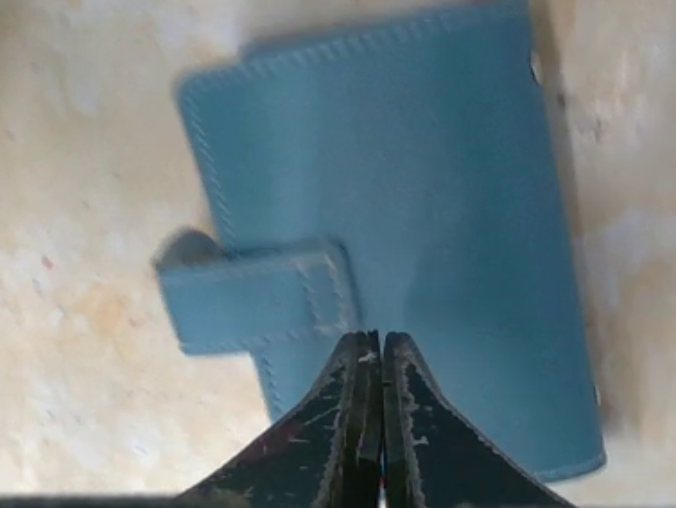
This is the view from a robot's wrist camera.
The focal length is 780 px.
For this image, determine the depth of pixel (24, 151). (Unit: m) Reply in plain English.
It's 0.248 m away.
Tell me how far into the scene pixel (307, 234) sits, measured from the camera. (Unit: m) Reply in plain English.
Depth: 0.166 m.
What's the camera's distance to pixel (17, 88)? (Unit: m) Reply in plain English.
Its depth is about 0.242 m.
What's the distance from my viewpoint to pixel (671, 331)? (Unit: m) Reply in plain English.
0.161 m.
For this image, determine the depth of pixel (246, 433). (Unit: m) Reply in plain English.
Somewhere near 0.233 m.
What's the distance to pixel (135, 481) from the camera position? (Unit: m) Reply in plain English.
0.264 m.
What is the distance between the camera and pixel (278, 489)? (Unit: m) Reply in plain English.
Around 0.077 m.
